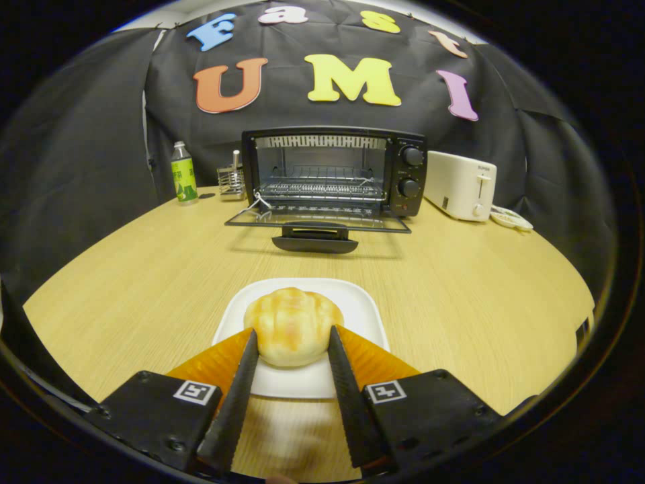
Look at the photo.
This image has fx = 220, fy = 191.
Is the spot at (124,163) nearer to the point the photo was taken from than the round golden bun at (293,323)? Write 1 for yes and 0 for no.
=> 0
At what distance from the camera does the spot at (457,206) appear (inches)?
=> I'd say 16.5 inches.
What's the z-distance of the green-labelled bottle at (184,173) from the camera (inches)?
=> Roughly 18.6 inches from the viewpoint.
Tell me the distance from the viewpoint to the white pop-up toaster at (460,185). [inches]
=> 15.4 inches from the camera.
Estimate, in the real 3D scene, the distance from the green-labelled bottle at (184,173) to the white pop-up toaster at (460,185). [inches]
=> Straight line: 26.2 inches.
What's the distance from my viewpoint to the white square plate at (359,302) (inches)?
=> Approximately 7.9 inches.
